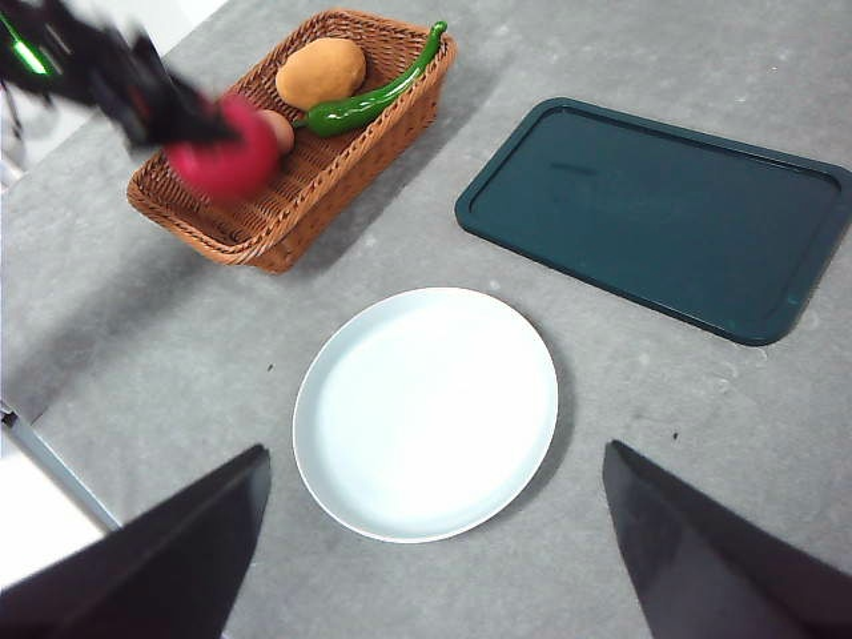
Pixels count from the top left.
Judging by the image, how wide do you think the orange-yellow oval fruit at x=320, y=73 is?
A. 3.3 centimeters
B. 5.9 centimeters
B
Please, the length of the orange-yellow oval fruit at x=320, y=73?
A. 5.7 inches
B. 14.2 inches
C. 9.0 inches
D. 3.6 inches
D
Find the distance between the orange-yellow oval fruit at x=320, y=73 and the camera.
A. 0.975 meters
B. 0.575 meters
B
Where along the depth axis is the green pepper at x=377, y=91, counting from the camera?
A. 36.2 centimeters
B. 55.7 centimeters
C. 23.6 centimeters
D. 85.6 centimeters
B
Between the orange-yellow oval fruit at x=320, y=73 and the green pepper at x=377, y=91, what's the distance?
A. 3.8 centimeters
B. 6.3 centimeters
B
